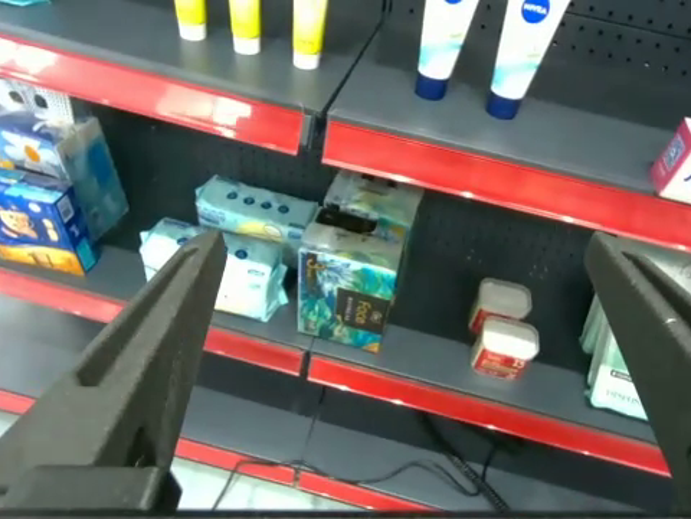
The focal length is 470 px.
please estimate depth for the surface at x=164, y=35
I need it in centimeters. 51.6 cm
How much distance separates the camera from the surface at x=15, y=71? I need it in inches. 19.2 in
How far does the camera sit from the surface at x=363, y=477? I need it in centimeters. 95.0 cm
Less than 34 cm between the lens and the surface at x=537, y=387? no
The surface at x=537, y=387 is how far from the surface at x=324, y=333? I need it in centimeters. 34.5 cm
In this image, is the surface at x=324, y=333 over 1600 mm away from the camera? no
